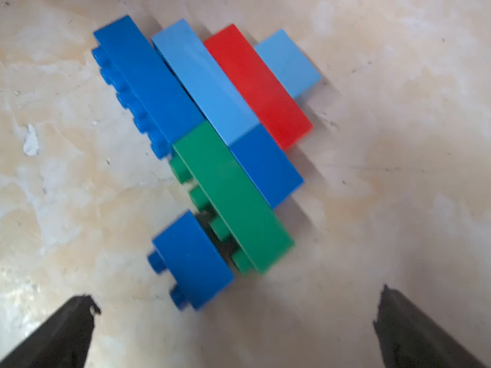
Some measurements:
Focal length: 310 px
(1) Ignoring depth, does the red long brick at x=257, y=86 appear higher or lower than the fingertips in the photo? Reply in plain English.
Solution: The red long brick at x=257, y=86 is higher in the photo.
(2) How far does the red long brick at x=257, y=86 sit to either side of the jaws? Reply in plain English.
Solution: Approximately 0.4 inches right.
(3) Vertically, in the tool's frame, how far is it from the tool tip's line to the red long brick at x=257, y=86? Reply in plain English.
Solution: Looks like 1.7 inches up.
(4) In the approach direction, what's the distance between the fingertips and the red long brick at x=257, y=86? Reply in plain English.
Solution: Close to 3.3 inches.
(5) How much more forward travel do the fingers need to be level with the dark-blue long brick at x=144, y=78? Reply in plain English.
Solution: 3.2 inches from the fingertips.
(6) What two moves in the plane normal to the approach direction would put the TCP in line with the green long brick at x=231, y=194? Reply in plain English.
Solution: The offset is 0.0 inches left and 0.3 inches up.
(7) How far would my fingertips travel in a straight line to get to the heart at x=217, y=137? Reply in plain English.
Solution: Approximately 2.8 inches.
